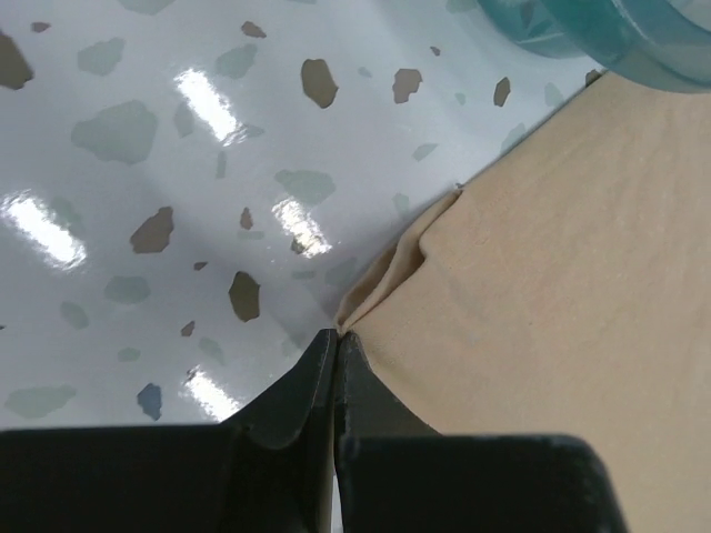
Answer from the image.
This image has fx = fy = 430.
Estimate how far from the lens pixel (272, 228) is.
Around 17.8 cm.
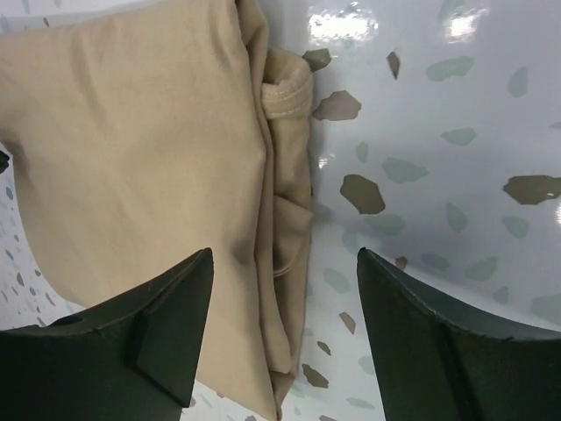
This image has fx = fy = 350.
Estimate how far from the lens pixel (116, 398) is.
Around 6.8 cm.
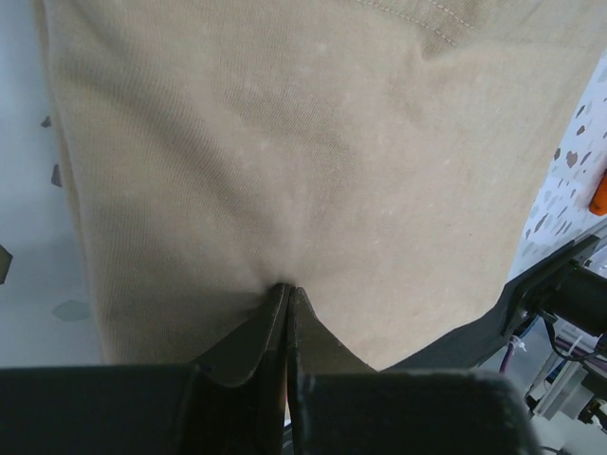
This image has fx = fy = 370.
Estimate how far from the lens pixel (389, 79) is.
Around 12.6 cm.
